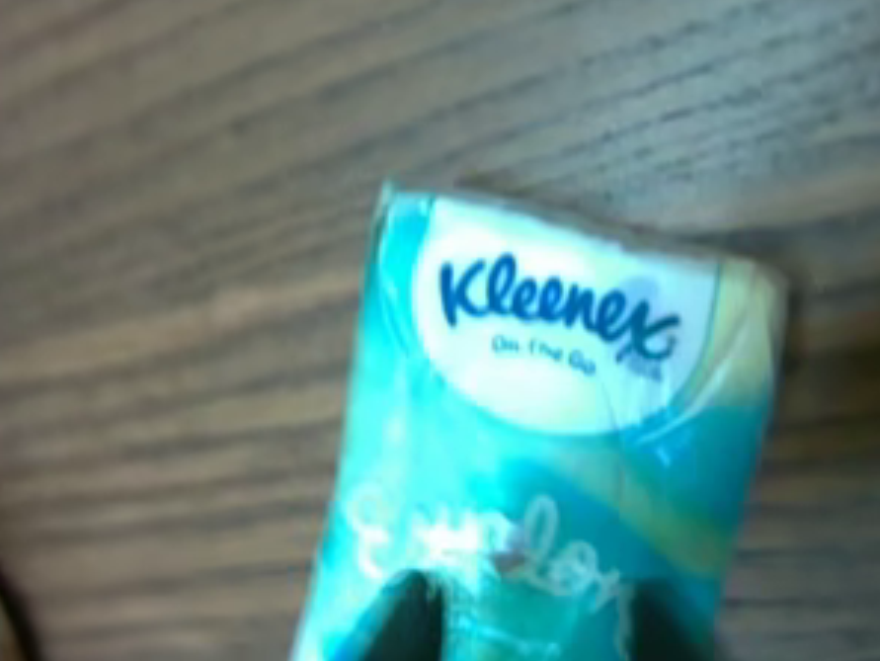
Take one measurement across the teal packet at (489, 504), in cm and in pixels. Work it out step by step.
True size ≈ 4.9 cm
Endpoints: (340, 475), (730, 551)
Apparent size = sqrt((730 - 340)^2 + (551 - 475)^2) = 397 px
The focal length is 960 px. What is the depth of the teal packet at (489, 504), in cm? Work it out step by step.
Depth = focal length * true size / apparent size = 960 * 4.9 / 397 = 11.8 cm
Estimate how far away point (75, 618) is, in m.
0.161
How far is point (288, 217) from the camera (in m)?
0.150
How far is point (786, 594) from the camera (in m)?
0.136
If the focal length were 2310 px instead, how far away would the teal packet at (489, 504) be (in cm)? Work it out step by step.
Depth = focal length * true size / apparent size = 2310 * 4.9 / 397 = 28.5 cm
